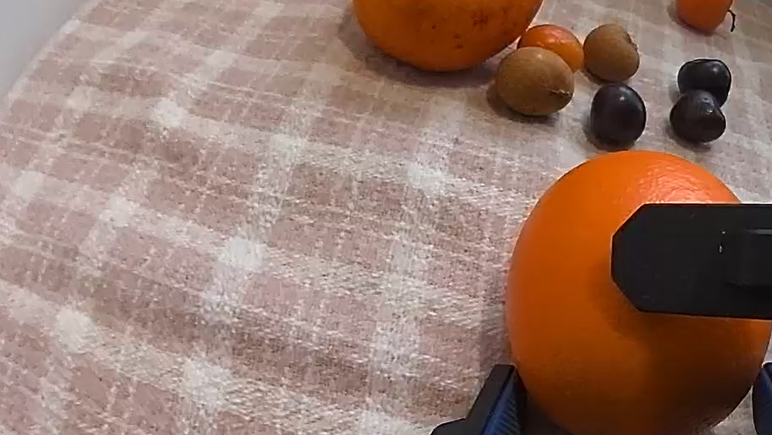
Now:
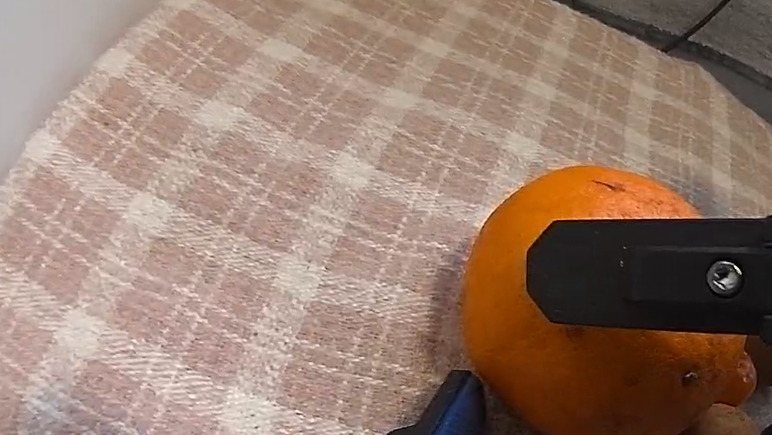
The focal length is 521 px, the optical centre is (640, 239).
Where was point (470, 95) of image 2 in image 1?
out of view
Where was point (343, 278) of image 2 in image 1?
[296, 4]
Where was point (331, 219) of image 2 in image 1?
out of view
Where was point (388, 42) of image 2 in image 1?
out of view
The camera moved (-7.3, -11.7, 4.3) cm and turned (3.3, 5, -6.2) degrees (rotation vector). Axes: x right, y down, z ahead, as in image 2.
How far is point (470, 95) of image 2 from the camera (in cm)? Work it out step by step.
Match in image 1: out of view, so can't triangulate
Depth by eye ≈ 18.4 cm
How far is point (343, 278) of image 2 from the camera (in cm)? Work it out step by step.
Match in image 1: (296, 4)
Lens distortion: too large to triangulate
Depth by eye ≈ 11.9 cm
